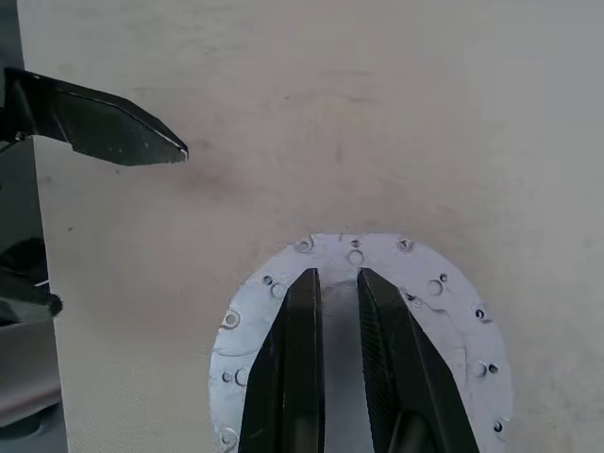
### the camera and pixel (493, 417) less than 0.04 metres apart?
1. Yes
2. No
2.

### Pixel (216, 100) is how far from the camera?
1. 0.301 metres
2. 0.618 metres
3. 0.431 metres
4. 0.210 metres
4.

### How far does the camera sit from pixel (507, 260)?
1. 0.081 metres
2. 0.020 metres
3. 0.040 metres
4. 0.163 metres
4.

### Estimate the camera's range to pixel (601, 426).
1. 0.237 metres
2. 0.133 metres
2.

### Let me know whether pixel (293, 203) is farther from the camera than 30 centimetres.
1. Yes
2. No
2.

